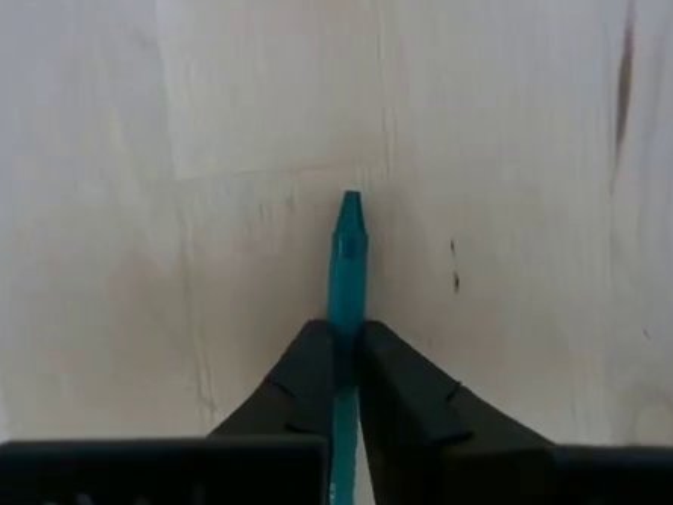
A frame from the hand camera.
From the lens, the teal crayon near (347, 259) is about 0.103 metres away.
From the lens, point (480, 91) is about 0.102 metres away.
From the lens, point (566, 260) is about 0.107 metres away.
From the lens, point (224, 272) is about 0.105 metres away.
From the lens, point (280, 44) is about 0.100 metres away.
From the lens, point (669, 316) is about 0.109 metres away.
